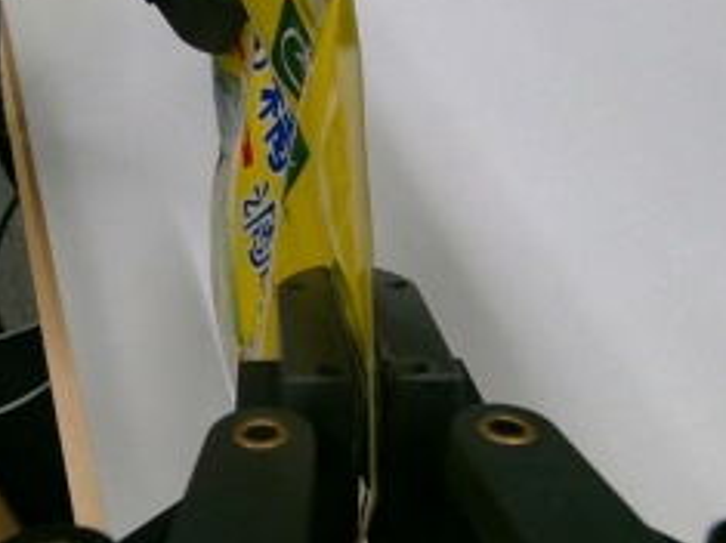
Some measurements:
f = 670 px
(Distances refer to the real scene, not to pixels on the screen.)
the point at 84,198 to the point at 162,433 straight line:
14.2 centimeters.
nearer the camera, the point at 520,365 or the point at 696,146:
The point at 520,365.
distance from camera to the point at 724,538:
6.1 centimeters.
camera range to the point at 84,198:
34.8 centimeters.
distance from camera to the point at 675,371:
30.5 centimeters.
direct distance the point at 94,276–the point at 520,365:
20.7 centimeters.
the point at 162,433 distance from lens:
28.4 centimeters.
